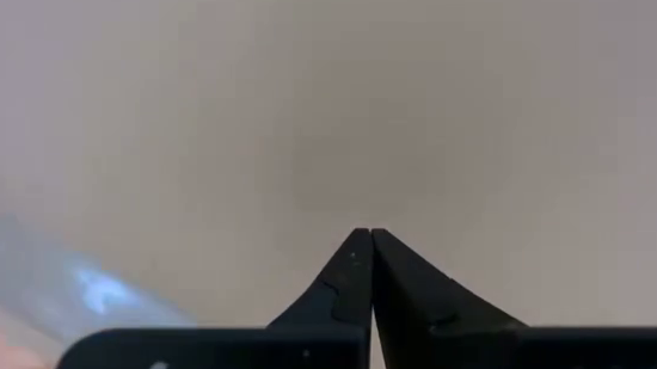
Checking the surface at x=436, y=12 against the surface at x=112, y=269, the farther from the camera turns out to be the surface at x=112, y=269.
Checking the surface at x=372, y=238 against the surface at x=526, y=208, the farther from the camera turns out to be the surface at x=526, y=208.
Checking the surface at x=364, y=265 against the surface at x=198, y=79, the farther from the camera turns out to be the surface at x=198, y=79.
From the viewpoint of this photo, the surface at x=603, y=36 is 104 millimetres away.
